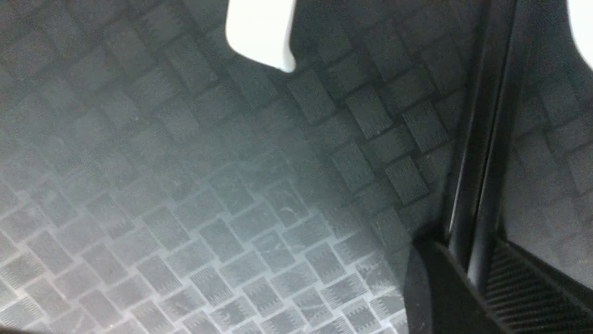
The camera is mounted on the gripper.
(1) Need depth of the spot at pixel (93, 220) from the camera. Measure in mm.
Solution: 115 mm
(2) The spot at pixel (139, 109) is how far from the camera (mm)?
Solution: 106 mm
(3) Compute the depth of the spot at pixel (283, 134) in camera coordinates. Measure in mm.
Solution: 109 mm
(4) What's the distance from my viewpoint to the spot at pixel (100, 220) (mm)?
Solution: 115 mm
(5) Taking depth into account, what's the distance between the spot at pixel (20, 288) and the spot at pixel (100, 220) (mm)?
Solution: 34 mm
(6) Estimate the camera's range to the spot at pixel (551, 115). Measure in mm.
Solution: 109 mm
